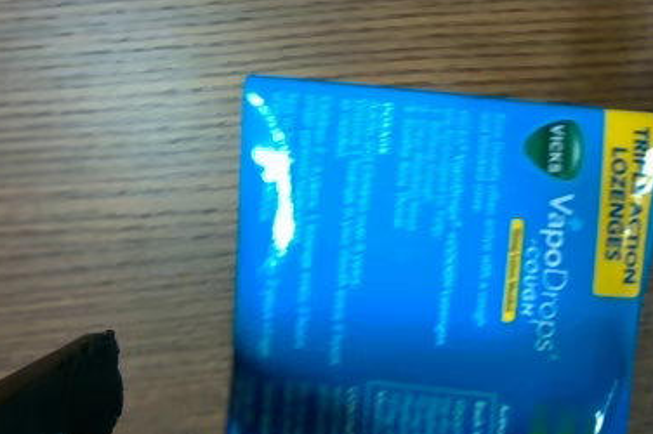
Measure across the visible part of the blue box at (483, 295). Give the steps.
Actual size ~ 7.4 cm
Edges: (236, 273), (639, 310)
Size in pixels = sqrt((639 - 236)**2 + (310 - 273)**2) = 405 px
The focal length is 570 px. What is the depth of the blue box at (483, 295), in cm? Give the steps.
Depth = focal length * actual size / size in pixels = 570 * 7.4 / 405 = 10.4 cm
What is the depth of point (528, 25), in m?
0.133
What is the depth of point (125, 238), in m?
0.137
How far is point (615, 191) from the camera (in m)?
0.101
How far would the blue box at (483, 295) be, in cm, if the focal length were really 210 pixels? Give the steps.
Depth = focal length * actual size / size in pixels = 210 * 7.4 / 405 = 3.8 cm
